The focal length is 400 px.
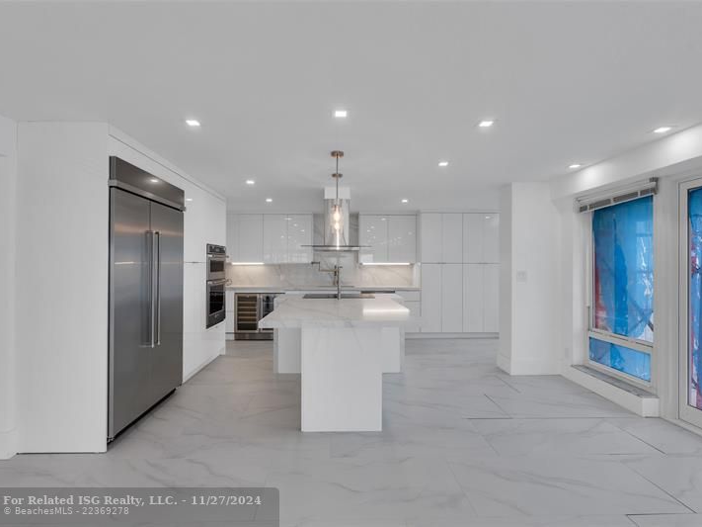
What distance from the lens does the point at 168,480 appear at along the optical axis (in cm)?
242

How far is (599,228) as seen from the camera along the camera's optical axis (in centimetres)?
451

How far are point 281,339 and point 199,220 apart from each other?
5.64 ft

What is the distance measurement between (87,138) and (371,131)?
2.02 meters

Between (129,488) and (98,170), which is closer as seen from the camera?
(129,488)

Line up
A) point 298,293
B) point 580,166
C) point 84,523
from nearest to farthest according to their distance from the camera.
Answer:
point 84,523
point 580,166
point 298,293

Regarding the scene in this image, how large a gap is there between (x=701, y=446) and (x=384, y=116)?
10.8 ft

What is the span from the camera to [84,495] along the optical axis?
2268 mm

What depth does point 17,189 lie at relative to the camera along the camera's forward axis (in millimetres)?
2751

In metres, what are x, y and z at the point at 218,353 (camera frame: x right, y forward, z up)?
(-1.89, 5.67, -1.28)

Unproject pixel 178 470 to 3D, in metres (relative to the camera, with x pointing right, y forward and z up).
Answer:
(-1.11, 2.54, -1.32)

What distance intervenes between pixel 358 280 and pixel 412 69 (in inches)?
232

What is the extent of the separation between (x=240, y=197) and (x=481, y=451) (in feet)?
15.0

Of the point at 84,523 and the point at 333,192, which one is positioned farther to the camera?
the point at 333,192

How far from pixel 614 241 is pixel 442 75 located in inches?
129

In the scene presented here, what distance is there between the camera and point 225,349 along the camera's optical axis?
20.3ft

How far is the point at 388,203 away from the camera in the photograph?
6462mm

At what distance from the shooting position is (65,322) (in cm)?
276

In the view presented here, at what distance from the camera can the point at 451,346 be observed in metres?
6.52

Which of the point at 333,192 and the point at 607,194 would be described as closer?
the point at 607,194

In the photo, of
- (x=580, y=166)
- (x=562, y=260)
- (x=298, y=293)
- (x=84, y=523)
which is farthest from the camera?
(x=298, y=293)

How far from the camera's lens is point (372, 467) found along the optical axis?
8.54 ft

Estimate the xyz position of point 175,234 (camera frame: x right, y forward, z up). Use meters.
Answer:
(-1.72, 3.89, 0.28)
